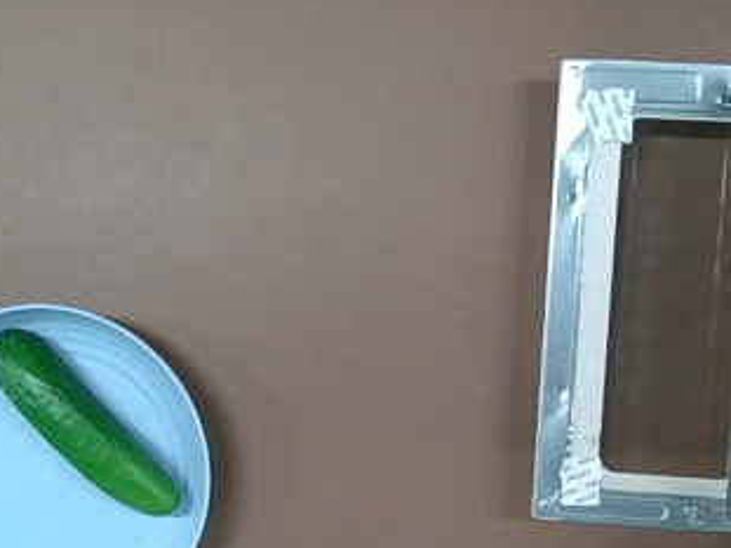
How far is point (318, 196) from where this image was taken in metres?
0.622

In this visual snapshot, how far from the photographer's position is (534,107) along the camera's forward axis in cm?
60.6

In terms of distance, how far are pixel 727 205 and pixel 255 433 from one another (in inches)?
13.94

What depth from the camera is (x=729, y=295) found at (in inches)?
23.19

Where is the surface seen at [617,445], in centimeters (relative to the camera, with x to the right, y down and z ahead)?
(17.1, 11.6, 59.6)

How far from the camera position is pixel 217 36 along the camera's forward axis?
63.3cm

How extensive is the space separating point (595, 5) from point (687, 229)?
158 mm

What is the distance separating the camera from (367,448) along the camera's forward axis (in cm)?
61.6

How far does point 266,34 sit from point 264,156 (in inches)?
3.16

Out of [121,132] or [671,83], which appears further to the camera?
[121,132]

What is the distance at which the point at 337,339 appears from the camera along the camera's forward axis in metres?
0.619

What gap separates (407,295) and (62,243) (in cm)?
24.0

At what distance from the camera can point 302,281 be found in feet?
2.044

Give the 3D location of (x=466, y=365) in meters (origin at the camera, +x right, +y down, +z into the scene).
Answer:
(0.069, 0.062, 0.609)

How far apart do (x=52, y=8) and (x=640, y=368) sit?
0.464m

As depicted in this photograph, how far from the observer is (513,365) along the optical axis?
60.6 centimetres

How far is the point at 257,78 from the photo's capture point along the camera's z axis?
0.629 metres

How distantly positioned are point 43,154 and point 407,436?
1.030 ft

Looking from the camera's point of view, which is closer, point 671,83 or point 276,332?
point 671,83

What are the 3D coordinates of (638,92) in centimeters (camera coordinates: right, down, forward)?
(16.8, -11.1, 55.6)

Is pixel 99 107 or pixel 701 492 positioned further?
pixel 99 107
